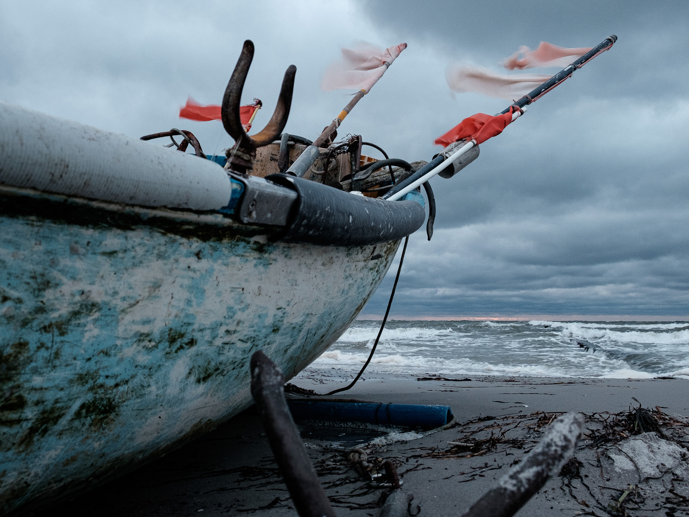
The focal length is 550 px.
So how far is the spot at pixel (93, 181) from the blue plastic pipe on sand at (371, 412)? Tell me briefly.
Straight line: 2.44m.
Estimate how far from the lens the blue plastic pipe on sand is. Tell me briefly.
Around 3.58m.
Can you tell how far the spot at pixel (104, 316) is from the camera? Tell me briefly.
Approximately 1.87m.
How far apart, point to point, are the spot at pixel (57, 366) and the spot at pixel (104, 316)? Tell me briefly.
Approximately 0.22m.
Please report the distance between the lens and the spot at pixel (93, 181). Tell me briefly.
Roughly 1.69m from the viewpoint.
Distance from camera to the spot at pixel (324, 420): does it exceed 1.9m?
Yes.
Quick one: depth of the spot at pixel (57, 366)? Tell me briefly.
Approximately 1.81m.
